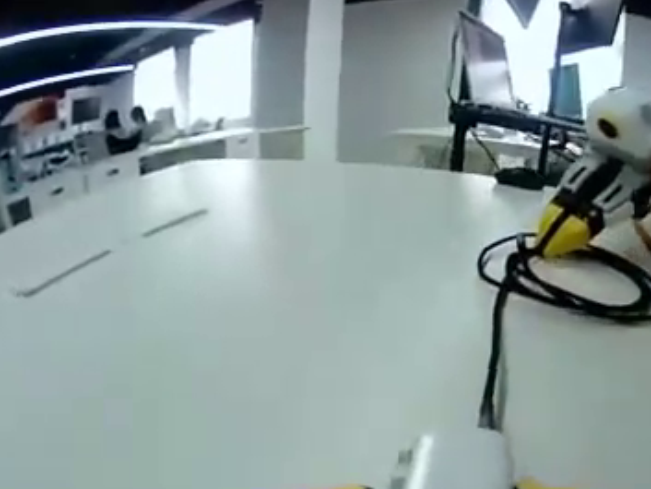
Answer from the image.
- Give the depth of the surface at (616, 71) relative to the camera.
A) 119.9 centimeters
B) 168.2 centimeters
C) 331.3 centimeters
D) 236.1 centimeters
- C) 331.3 centimeters
- In three-dimensional space, how far apart are the surface at (332, 48) and the surface at (165, 172)?
A) 119.4 centimeters
B) 411.6 centimeters
C) 64.3 centimeters
D) 221.7 centimeters
- B) 411.6 centimeters
- Tell me the distance from the camera to the surface at (248, 122).
A) 507.1 centimeters
B) 968.7 centimeters
C) 139.0 centimeters
D) 265.5 centimeters
- A) 507.1 centimeters
